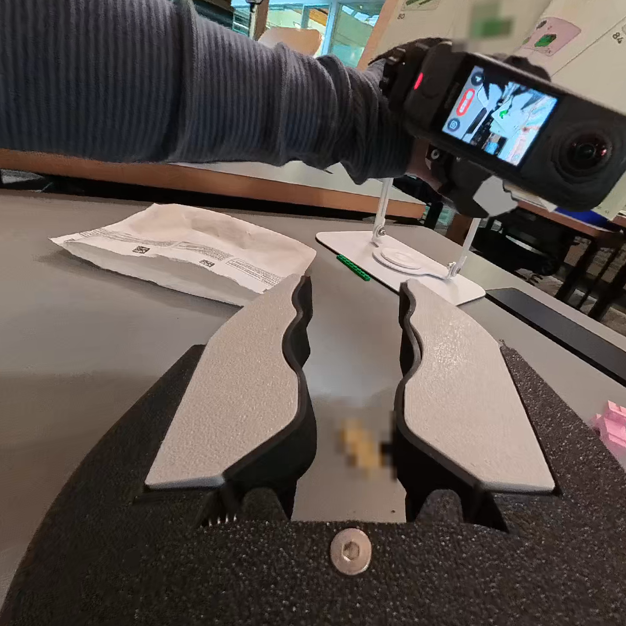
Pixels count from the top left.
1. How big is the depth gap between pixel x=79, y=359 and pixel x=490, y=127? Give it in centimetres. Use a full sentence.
The additional distance from the camera to pixel x=79, y=359, beyond pixel x=490, y=127, is 6.9 cm.
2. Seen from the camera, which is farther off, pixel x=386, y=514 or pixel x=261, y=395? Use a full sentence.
Ranking pixel x=386, y=514 and pixel x=261, y=395 by depth, the farther comes out as pixel x=386, y=514.
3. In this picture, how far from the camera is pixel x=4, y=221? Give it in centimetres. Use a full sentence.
The scene depth at pixel x=4, y=221 is 35.1 cm.
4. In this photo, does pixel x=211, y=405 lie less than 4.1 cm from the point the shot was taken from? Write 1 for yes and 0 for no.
0
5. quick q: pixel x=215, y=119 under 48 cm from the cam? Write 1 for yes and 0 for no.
1
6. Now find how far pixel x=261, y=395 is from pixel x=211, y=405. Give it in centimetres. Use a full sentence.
In the real scene, pixel x=211, y=405 and pixel x=261, y=395 are separated by 1.1 cm, point to point.
